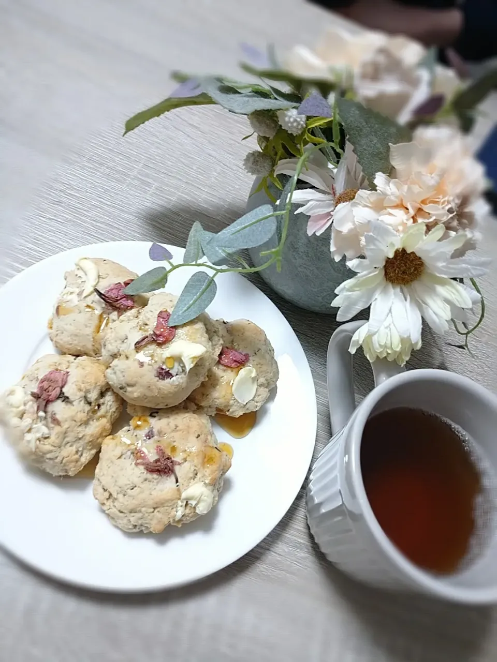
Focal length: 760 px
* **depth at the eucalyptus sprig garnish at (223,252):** 38 cm.
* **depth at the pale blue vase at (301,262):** 39 cm.
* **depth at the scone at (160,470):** 36 cm.
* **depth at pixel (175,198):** 47 cm.
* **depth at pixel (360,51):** 26 cm.
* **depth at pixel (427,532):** 35 cm.
